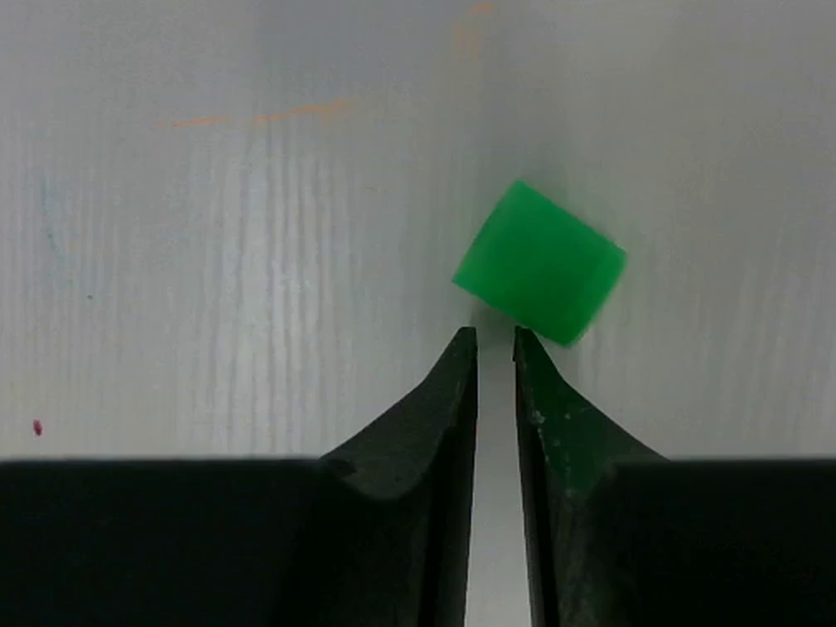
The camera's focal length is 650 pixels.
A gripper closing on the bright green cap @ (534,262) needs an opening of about 1.3in.
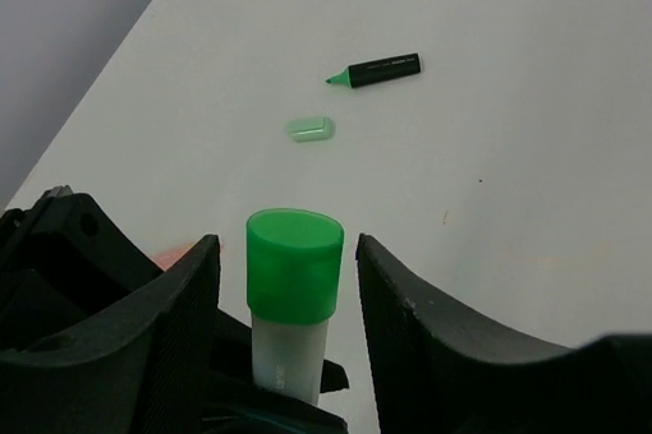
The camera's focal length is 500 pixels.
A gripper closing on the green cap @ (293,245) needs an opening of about 1.0in.
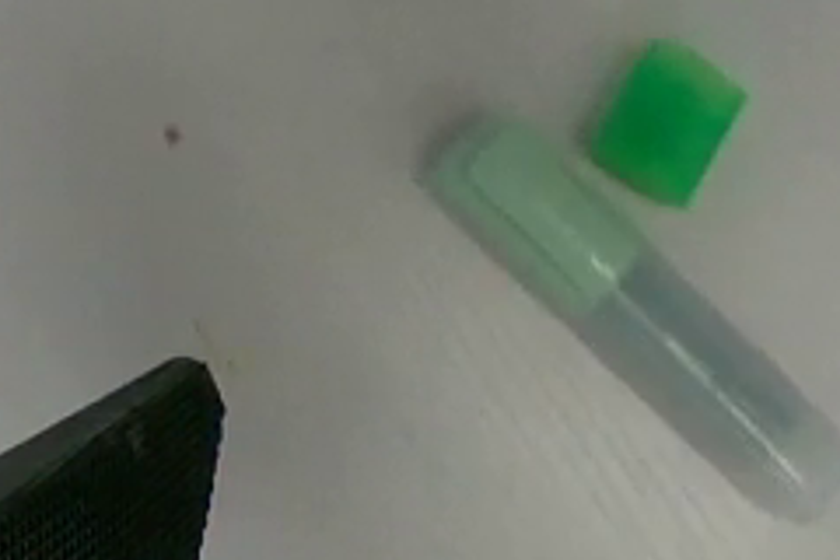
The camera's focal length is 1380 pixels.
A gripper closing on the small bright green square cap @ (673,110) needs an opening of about 1.0in.
